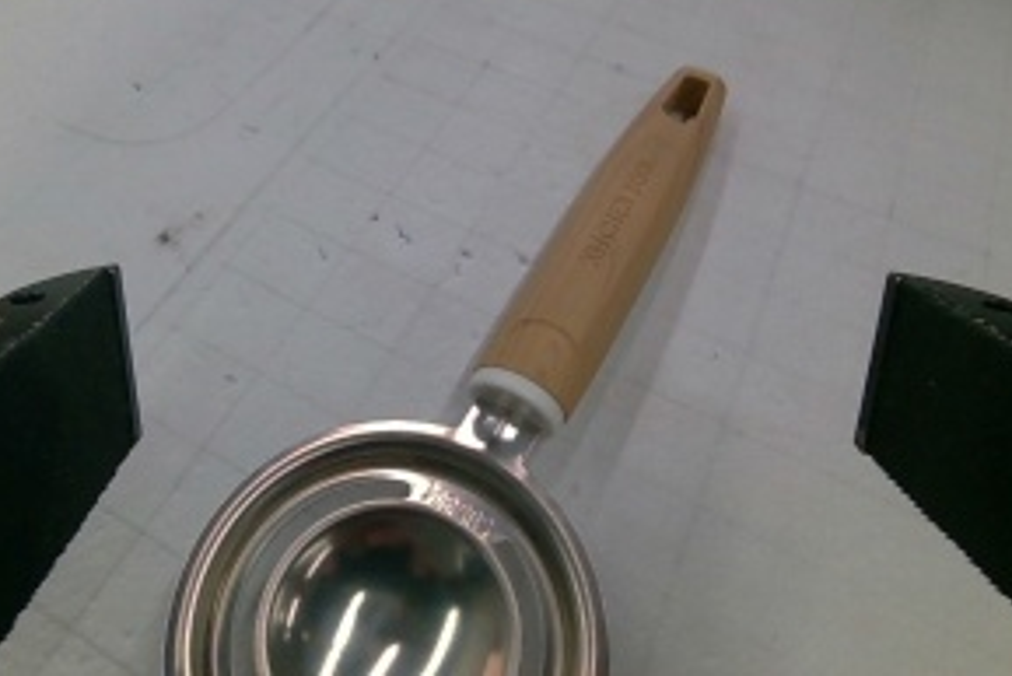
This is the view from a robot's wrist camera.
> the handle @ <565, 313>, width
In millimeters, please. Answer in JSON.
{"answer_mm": 23}
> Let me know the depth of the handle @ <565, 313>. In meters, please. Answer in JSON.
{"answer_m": 0.157}
